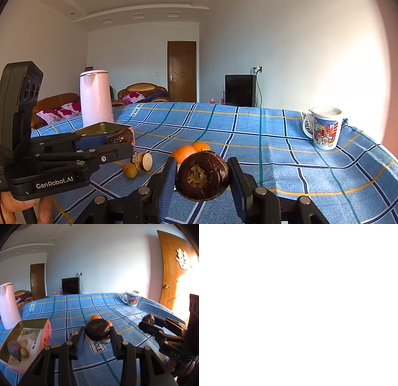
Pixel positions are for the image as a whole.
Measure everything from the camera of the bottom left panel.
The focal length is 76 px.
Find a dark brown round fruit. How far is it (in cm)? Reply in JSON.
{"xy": [98, 329], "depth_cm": 10.5}
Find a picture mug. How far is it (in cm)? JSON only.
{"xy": [132, 298], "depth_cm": 45.0}
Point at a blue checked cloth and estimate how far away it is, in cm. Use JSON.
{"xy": [74, 311], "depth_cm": 38.1}
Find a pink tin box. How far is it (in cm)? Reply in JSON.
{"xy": [45, 333], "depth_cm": 16.7}
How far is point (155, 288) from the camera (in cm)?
85.6
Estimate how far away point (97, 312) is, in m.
0.38
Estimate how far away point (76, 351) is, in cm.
6.8
